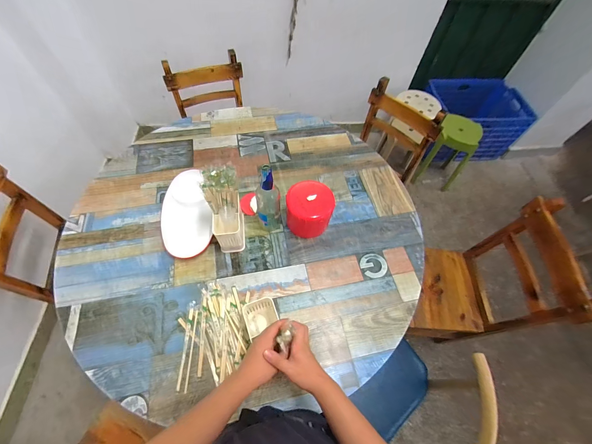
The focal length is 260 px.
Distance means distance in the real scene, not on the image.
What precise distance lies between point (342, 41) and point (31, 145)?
71.27 inches

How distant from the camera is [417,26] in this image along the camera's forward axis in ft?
4.848

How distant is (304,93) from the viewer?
183.5cm

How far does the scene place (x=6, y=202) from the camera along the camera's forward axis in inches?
36.02

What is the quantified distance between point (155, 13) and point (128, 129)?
75.6 centimetres

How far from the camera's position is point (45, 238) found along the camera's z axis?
127.7 cm

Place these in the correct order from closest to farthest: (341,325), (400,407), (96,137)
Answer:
(341,325)
(400,407)
(96,137)

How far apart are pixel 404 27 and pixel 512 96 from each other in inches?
39.34

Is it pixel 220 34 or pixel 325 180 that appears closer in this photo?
pixel 325 180

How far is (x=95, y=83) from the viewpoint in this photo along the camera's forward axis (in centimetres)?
154.2

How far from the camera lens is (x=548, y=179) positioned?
2.016 meters

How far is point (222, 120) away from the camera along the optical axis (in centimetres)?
113.2

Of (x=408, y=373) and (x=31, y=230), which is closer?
(x=408, y=373)

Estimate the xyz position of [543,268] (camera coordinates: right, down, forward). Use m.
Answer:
(0.912, 0.174, 0.952)

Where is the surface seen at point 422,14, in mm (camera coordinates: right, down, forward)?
(700, -1146, 1426)

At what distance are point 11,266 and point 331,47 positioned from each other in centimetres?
203.8

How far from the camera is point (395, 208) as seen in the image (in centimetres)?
94.7

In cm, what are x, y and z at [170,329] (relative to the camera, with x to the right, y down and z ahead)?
(-34.4, 29.4, 70.4)

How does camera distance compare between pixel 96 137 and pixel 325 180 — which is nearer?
pixel 325 180

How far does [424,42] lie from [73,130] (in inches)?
84.06

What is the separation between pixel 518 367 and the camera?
4.690ft

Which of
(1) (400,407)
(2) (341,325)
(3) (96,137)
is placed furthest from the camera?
(3) (96,137)

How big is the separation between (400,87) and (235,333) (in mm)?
1912
